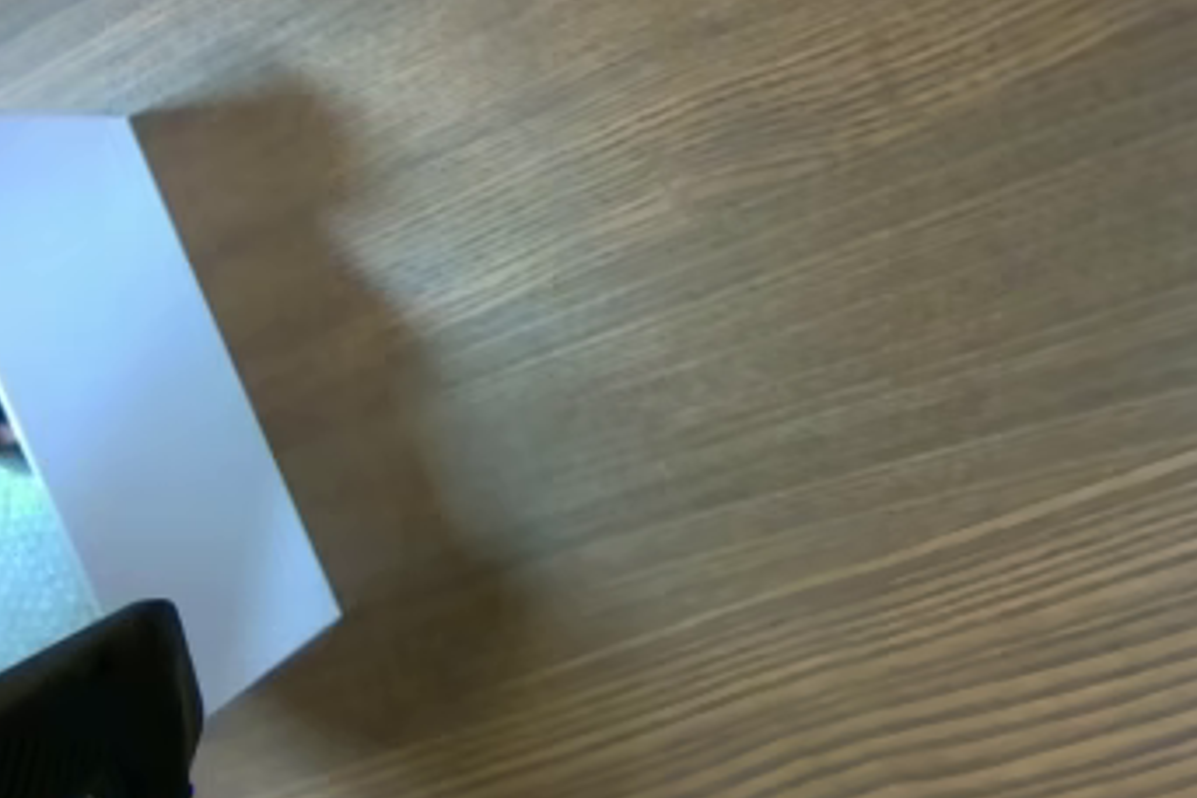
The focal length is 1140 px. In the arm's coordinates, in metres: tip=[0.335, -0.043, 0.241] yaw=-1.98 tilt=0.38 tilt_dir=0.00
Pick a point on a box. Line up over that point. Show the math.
Box: at (33, 197)
Spot straight below the gripper: (901, 291)
Error right in the image ~ -0.259 m
Error up in the image ~ 0.026 m
Image right, in the arm's axes = (cos(yaw), sin(yaw)) = (cos(-1.98), sin(-1.98)) = (-0.398, -0.917)
Image up, in the arm's axes = (-sin(yaw), cos(yaw)) = (0.917, -0.398)
Move = error right * image right + error up * image up = -0.259 * (-0.398, -0.917) + 0.026 * (0.917, -0.398) = (0.127, 0.227) m
Target = tip + move = (0.335, -0.043) + (0.127, 0.227) = (0.462, 0.184) m
Length of the move = sqrt(0.127**2 + 0.227**2) = 0.260 m
Already lined up (within 0.02 m)? 0.260 >= 0.02, so no
